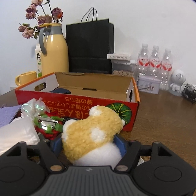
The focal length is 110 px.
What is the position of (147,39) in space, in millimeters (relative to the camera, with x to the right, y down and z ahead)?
(265, -316, 500)

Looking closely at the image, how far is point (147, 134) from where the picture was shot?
0.218 metres

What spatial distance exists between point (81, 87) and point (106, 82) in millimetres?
106

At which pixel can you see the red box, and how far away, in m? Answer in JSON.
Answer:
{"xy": [74, 104], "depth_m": 0.225}

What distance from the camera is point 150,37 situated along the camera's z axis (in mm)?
490

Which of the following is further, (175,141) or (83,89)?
(83,89)

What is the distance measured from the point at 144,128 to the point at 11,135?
27.1cm

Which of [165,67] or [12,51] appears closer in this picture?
[165,67]

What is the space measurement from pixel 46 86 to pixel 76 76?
0.130 m

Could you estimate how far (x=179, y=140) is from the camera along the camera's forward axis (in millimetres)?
193

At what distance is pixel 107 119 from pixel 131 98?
0.592 ft

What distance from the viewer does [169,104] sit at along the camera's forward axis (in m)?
0.364

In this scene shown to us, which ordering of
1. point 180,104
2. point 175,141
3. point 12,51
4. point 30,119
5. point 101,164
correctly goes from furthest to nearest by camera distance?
1. point 12,51
2. point 180,104
3. point 175,141
4. point 30,119
5. point 101,164

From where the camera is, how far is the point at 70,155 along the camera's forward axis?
10.2cm

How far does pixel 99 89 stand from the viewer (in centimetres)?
44.3

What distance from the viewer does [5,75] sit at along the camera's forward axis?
3.455 ft

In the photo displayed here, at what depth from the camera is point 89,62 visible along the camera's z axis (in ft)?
1.785

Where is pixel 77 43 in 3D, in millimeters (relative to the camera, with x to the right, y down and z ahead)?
(-102, -289, 534)
